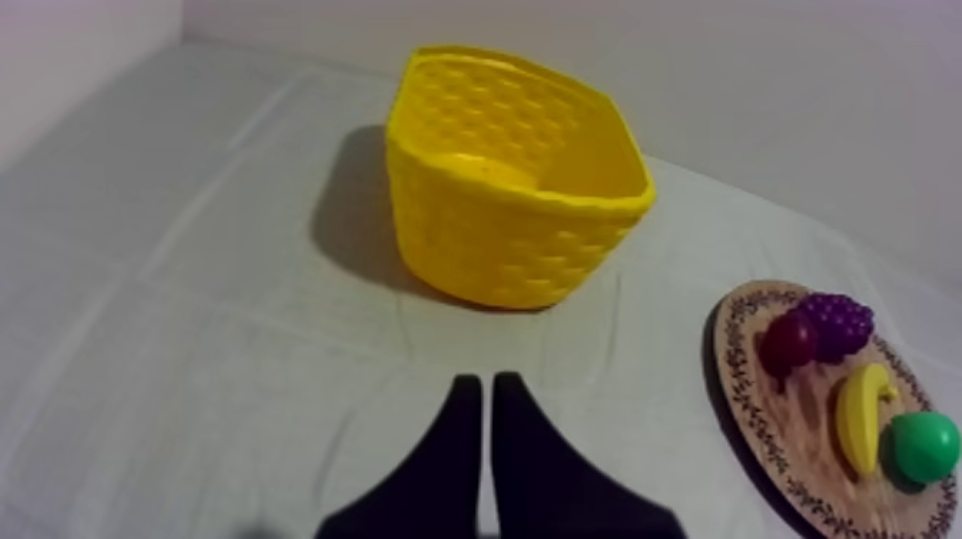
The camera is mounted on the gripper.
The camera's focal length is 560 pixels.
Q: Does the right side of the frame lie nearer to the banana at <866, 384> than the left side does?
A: yes
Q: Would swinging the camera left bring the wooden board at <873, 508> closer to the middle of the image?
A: no
